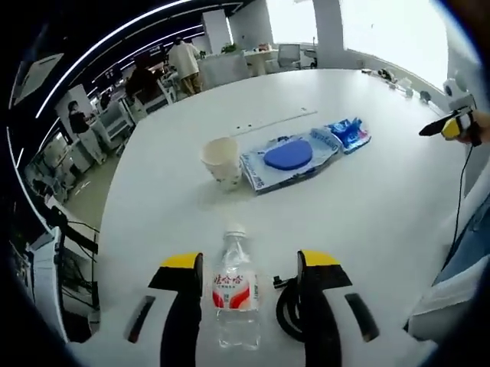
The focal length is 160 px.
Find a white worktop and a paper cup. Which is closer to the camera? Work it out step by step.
White worktop: pixel (367, 206), depth: about 22.9 cm
Paper cup: pixel (221, 160), depth: about 25.3 cm
Compare the depths: 22.9 < 25.3
Answer: white worktop
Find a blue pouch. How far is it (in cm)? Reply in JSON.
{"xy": [349, 133], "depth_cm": 34.0}
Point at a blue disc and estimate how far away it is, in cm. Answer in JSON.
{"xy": [289, 158], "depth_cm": 31.5}
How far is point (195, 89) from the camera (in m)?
2.25
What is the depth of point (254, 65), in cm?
285.1
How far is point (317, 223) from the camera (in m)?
0.23
